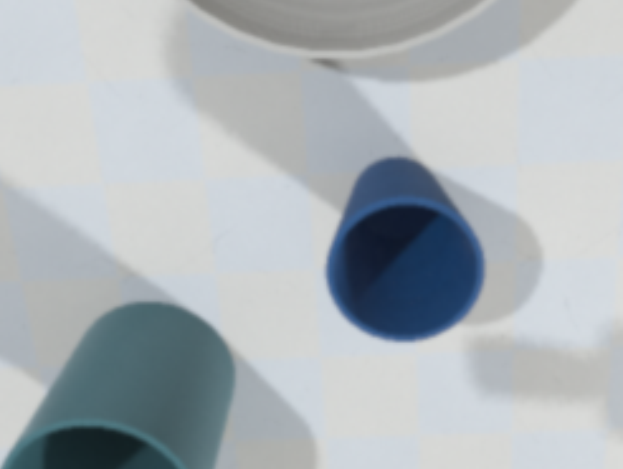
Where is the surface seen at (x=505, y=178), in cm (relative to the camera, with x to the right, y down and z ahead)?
(9.8, -2.8, 42.2)

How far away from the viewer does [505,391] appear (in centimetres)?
46.7

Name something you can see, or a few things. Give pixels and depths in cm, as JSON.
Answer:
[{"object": "cup", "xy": [403, 254], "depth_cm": 41.7}]

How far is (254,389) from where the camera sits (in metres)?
0.475

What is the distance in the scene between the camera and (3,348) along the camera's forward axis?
0.473m

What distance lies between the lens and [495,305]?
44.8cm

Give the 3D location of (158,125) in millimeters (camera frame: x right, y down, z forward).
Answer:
(-77, -55, 421)

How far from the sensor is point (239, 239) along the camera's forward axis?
44.2 centimetres

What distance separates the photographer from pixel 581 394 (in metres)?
0.466

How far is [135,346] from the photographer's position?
41.3 centimetres

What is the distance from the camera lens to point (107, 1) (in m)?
0.399
